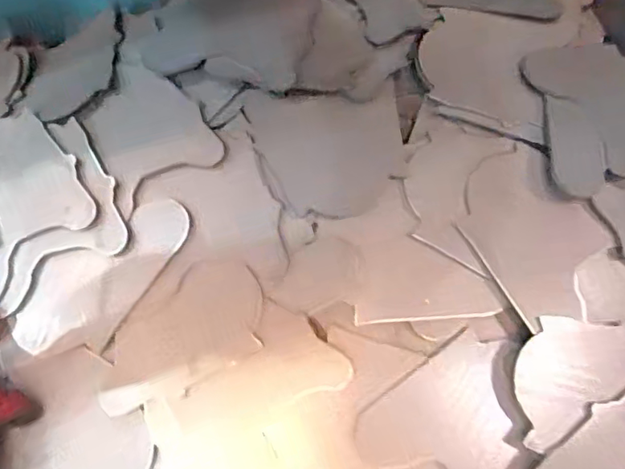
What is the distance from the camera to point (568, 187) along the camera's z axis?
42.5cm

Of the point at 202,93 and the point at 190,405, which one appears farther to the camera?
the point at 202,93

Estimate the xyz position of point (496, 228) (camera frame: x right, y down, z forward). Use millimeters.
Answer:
(142, -5, 424)

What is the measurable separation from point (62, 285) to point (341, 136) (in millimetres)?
242

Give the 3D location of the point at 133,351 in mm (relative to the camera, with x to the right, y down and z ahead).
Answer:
(-131, 86, 406)

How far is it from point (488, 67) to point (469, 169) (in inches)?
3.70

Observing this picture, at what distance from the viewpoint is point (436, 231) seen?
0.428m

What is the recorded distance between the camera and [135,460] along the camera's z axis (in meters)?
0.393

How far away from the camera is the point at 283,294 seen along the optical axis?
41.5 cm

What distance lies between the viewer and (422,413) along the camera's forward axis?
40.4 cm

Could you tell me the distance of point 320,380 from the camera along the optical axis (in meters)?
0.401

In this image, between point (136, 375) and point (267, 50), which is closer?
point (136, 375)

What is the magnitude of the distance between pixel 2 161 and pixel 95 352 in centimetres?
17.8

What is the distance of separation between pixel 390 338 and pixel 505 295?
0.302 feet

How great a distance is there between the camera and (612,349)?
40.0cm

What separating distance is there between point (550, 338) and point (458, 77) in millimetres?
221

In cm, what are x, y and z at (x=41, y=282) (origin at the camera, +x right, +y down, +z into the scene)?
(-20.6, 3.6, 41.9)

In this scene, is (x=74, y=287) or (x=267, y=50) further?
(x=267, y=50)

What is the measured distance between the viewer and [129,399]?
400mm

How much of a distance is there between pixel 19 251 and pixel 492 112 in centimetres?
39.0

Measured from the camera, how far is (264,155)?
0.441m
